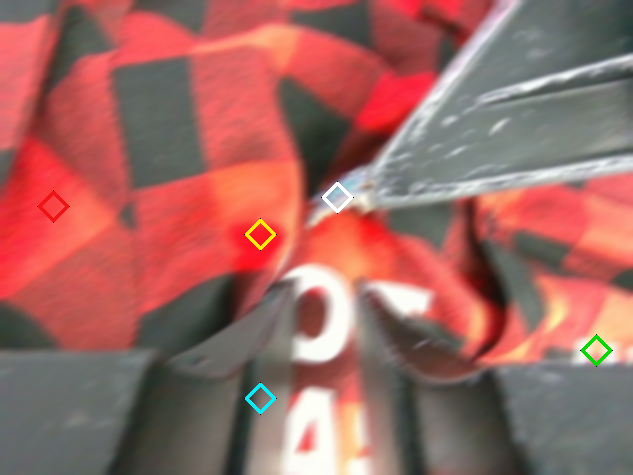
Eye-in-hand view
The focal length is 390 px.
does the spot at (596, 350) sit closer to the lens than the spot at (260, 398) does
no
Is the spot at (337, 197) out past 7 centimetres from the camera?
yes
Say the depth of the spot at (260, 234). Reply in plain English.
The spot at (260, 234) sits about 12.4 centimetres away.
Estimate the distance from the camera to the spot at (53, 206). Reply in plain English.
11.3 centimetres, roughly.
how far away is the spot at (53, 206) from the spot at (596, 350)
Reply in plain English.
Just about 25.0 centimetres.
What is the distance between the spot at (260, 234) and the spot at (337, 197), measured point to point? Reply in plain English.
Estimated: 3.3 centimetres.
